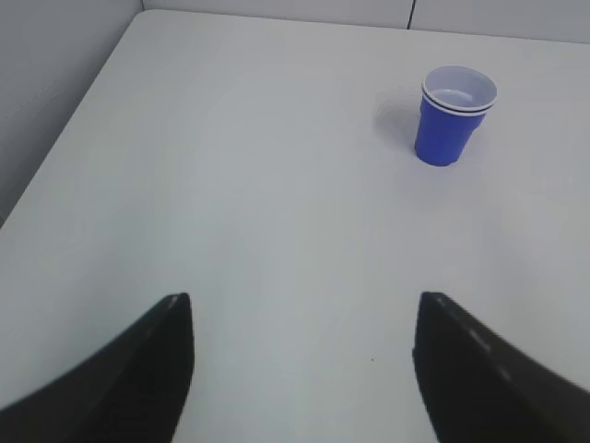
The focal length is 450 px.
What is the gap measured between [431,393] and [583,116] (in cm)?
58.2

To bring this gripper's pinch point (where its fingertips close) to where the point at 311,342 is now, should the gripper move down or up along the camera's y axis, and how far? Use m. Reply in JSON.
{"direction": "down", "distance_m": 0.078}

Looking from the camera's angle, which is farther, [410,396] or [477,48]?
[477,48]

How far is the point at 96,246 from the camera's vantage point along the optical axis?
1.366 feet

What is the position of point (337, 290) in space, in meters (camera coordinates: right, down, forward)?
(0.037, 0.073, 0.397)

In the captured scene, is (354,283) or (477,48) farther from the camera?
(477,48)

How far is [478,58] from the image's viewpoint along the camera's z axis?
0.639m

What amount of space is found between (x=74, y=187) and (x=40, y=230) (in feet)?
0.182

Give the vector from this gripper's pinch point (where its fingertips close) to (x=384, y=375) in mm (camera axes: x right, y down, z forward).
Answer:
(67, 98, 231)

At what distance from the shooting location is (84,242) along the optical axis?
1.376 ft

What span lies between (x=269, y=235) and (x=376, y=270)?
4.12 inches

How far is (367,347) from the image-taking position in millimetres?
365

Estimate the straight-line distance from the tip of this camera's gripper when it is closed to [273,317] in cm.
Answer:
26.5

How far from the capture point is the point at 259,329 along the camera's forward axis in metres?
0.370

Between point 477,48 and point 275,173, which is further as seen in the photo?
point 477,48

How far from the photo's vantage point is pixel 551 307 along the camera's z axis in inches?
15.52

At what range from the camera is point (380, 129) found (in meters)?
0.537

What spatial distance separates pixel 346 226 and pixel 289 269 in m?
0.075

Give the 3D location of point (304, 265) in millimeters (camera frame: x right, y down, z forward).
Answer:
(9, 53, 412)

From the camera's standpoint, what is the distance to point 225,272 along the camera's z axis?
1.324 ft

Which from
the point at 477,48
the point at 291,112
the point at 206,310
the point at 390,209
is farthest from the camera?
the point at 477,48

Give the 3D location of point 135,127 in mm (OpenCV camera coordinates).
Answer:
(-183, -90, 522)

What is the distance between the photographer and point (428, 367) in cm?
11.0

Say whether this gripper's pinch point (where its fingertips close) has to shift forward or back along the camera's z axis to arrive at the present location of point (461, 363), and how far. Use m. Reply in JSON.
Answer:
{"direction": "back", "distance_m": 0.030}

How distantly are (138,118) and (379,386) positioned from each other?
0.390m

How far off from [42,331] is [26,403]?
1.114ft

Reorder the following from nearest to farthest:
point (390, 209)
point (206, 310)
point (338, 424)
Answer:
point (338, 424) < point (206, 310) < point (390, 209)
